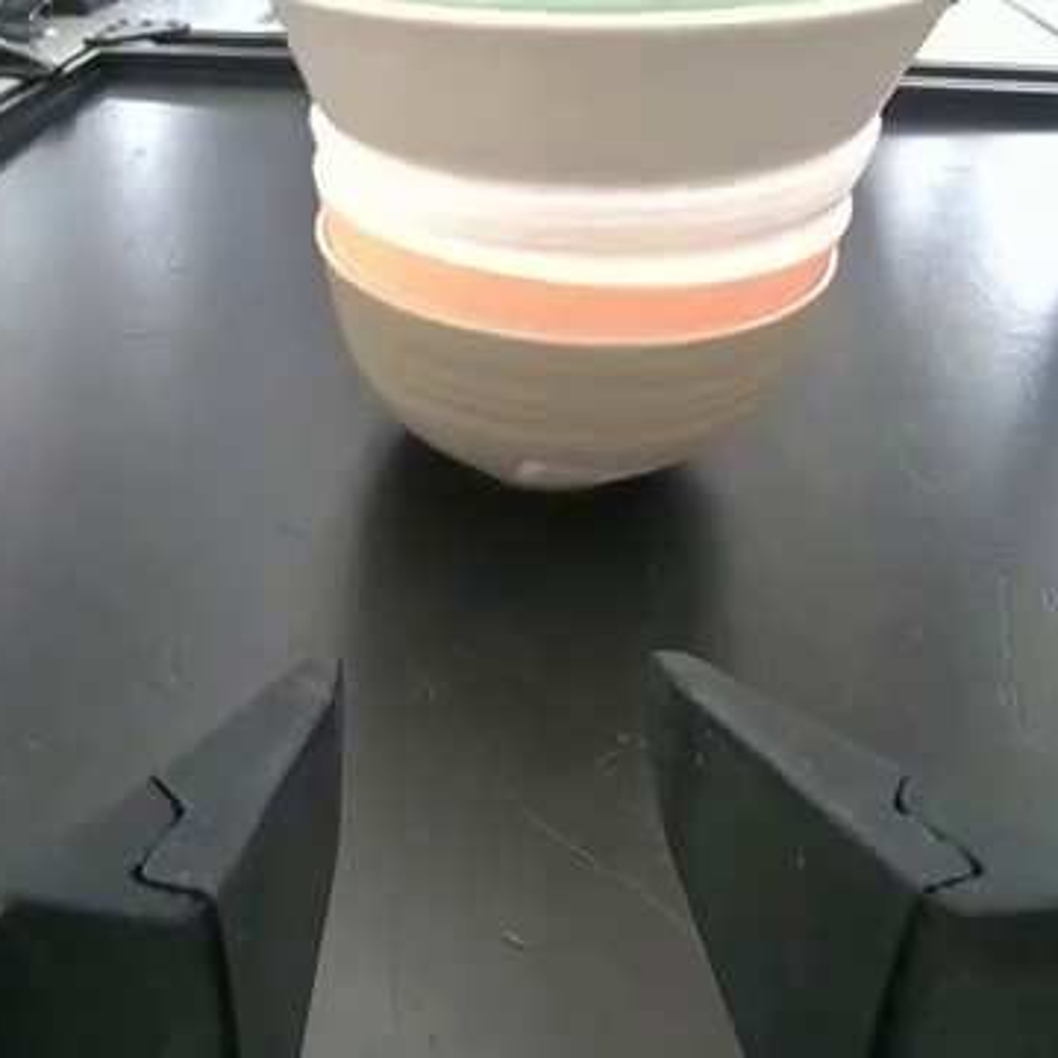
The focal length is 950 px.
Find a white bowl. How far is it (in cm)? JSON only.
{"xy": [662, 98], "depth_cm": 18.5}
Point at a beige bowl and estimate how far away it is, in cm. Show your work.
Position in the image: (565, 412)
Edge pixels: (352, 354), (778, 378)
Size in pixels = √((778 - 352)² + (378 - 354)²) = 427 px
Physical size ≈ 11.6 cm
Depth = focal length · physical size / size in pixels = 950 · 11.6 / 427 = 25.8 cm
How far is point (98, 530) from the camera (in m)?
0.296
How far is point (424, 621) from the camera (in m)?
0.264
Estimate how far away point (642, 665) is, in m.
0.251
